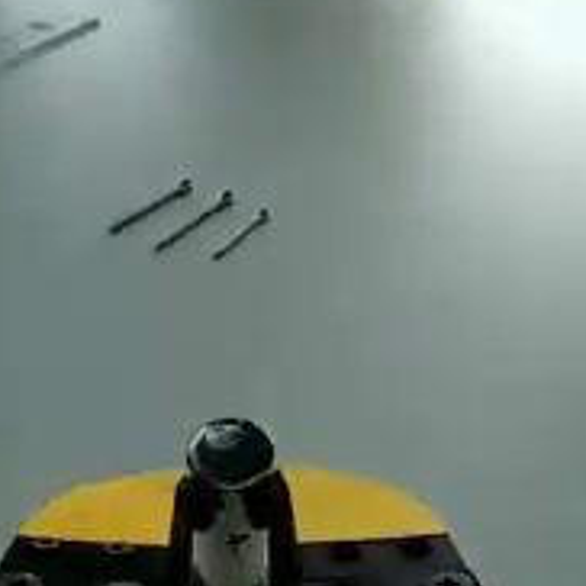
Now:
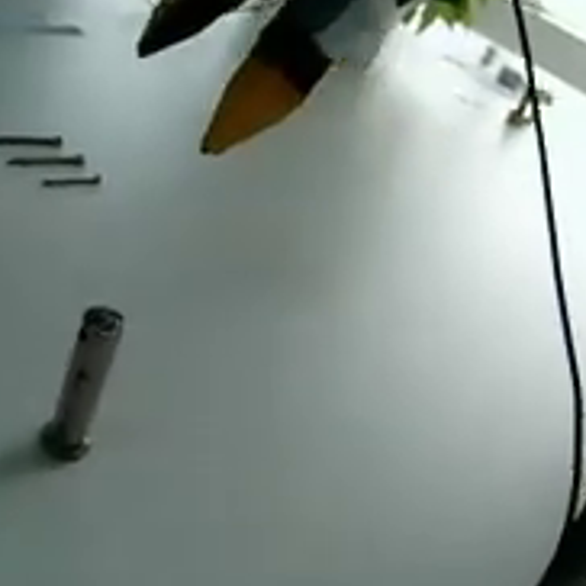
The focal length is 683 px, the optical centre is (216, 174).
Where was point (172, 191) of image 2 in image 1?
[340, 188]
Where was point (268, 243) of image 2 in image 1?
[471, 202]
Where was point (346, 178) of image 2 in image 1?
[468, 76]
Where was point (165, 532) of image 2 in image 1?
out of view
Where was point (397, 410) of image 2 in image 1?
out of view
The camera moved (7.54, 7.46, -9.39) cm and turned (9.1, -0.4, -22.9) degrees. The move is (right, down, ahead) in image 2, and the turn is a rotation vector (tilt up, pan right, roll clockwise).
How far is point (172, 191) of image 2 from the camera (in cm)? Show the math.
Same point in image 1: (340, 188)
Lens distortion: small
Corrected for the turn = (340, 188) rotated by (-9.1, 0.4, 22.9) degrees = (310, 345)
Disparity in y = 345 - 191 = 154 px
Pixels from centre = 345 - 174 = 171 px
Depth = (focal length * move down - pixels from centre * move ahead) / disparity = (683 * 7.46 - 171 * (-9.39)) / 154 = (5095.18 - (-1605.69)) / 154 = 6700.87 / 154 = 43.5 cm
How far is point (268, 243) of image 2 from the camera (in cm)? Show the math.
Same point in image 1: (471, 202)
Lens distortion: too large to triangulate
Depth ≈ 42.0 cm
